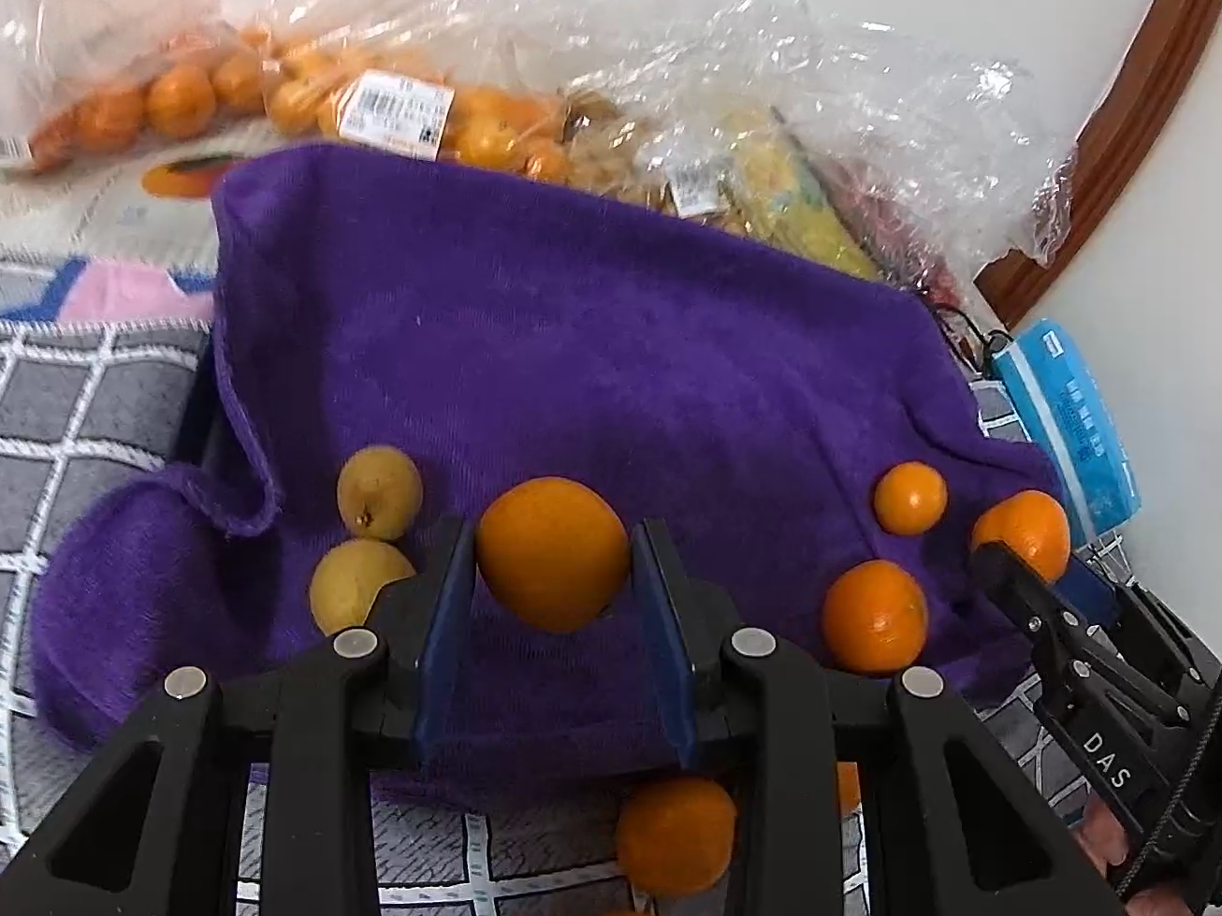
Which way the small yellow fruit seen at (351, 576) moves to reach the oval yellow-orange fruit seen at (553, 546), left or right in the image: right.
The purple towel seen at (512, 331) is offset from the oval yellow-orange fruit seen at (553, 546), in the camera's directions, by 1.5 centimetres left, 5.3 centimetres up and 10.4 centimetres forward.
Against the purple towel seen at (512, 331), in depth from the camera, the small yellow fruit seen at (351, 576) is closer.
The answer for where the purple towel seen at (512, 331) is vertically in the image relative to the small yellow fruit seen at (351, 576) is up.
